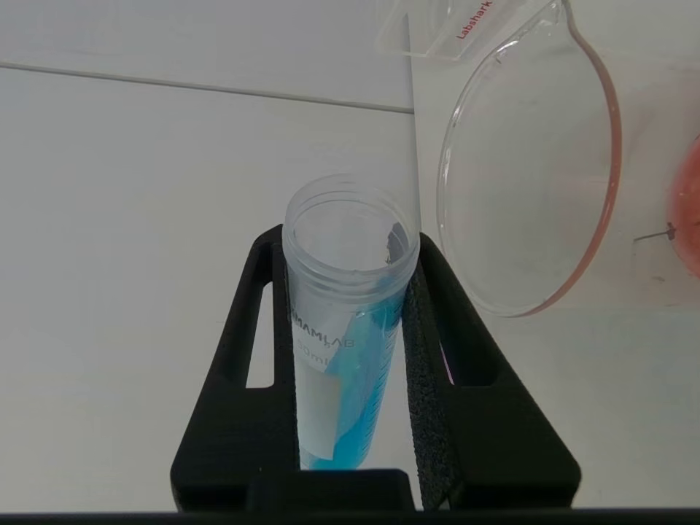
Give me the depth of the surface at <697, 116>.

Maybe 19.4 centimeters.

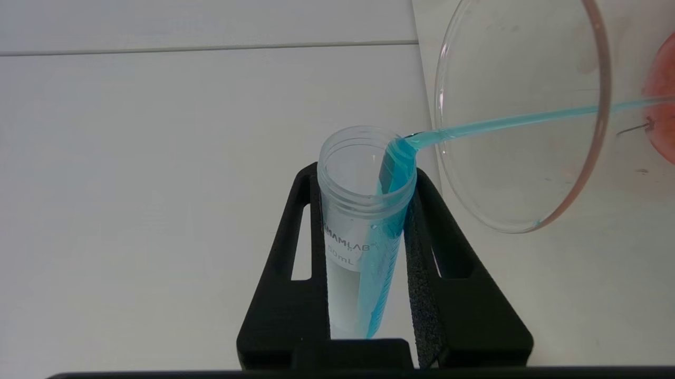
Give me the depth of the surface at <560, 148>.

Maybe 22.0 centimeters.

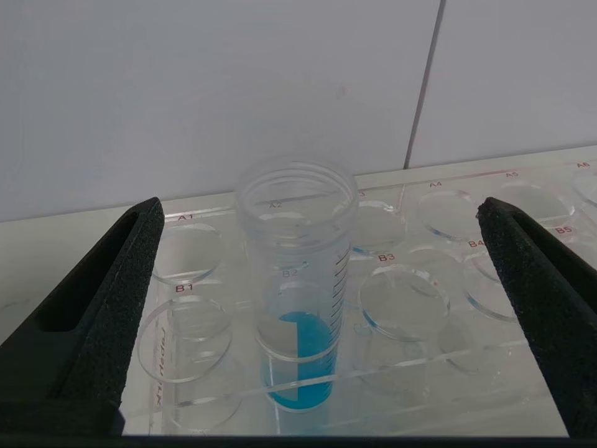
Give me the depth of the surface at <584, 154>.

Maybe 33.9 centimeters.

